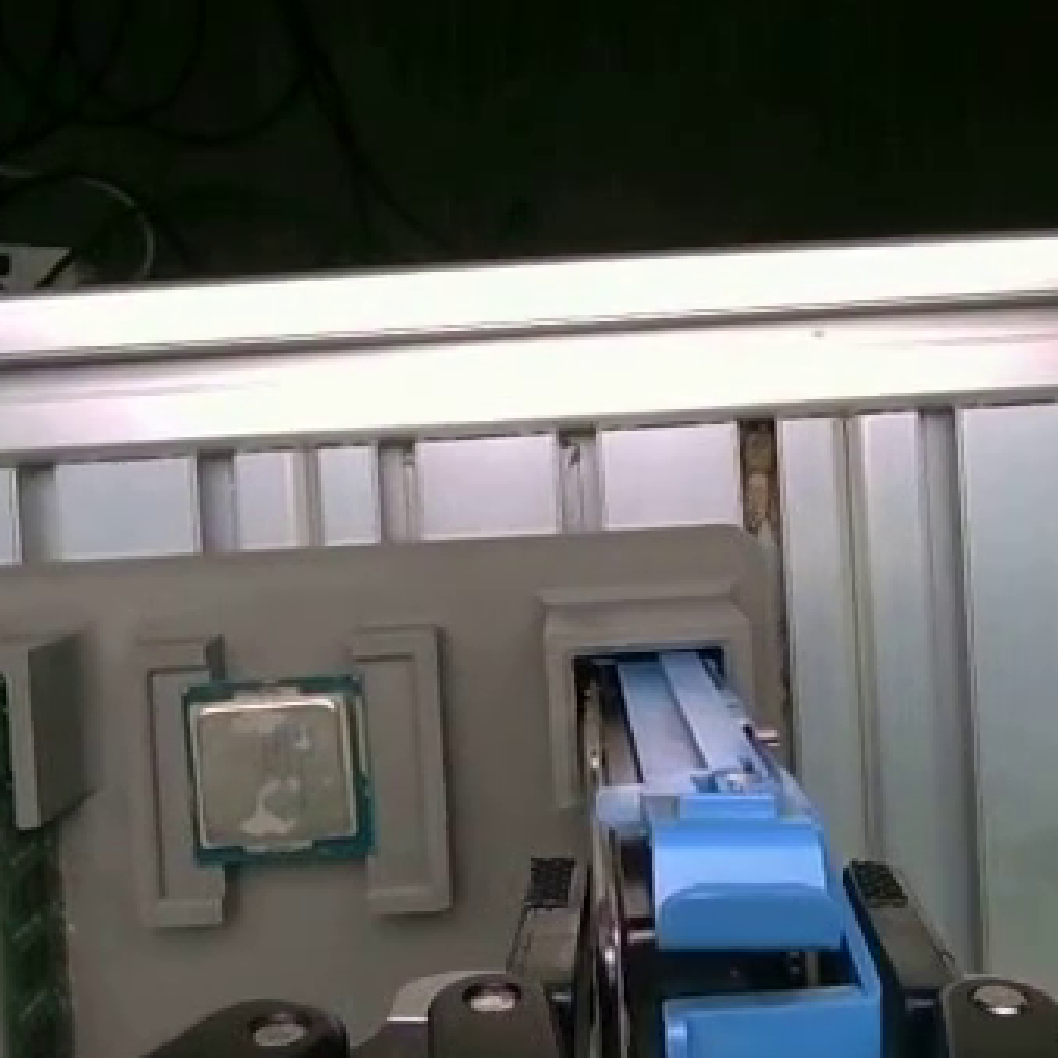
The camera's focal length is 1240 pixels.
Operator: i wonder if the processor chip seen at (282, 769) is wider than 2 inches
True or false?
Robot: False.
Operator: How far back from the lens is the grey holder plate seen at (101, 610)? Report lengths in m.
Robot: 0.262 metres.
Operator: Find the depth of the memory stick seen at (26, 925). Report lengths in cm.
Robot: 24.8 centimetres.
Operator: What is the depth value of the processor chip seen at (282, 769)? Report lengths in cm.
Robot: 25.3 centimetres.
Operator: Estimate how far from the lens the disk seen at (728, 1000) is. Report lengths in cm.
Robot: 11.6 centimetres.
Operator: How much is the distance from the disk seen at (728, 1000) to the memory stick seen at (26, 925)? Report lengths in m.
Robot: 0.193 metres.
